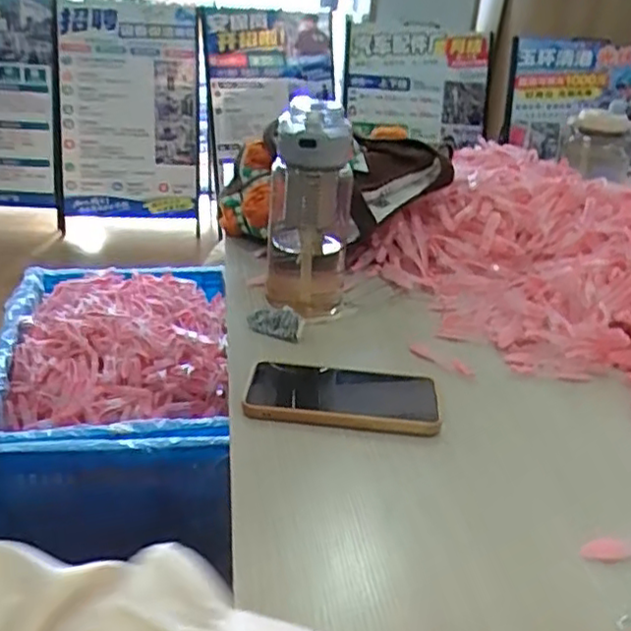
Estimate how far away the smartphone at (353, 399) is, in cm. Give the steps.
Edge pixels: (246, 389), (439, 408)
True size across the view: about 16.2 cm
Apparent size = sqrt((439 - 246)^2 + (408 - 389)^2) = 194 px
Focal length: about 670 px
Distance from the camera = focal length * true size / apparent size = 670 * 16.2 / 194 = 55.9 cm
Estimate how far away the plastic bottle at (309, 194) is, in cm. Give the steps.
Edge pixels: (317, 98), (302, 315)
True size across the view: about 21.8 cm
Apparent size = sqrt((317 - 302)^2 + (315 - 98)^2) = 218 px
Distance from the camera = focal length * true size / apparent size = 670 * 21.8 / 218 = 67.0 cm
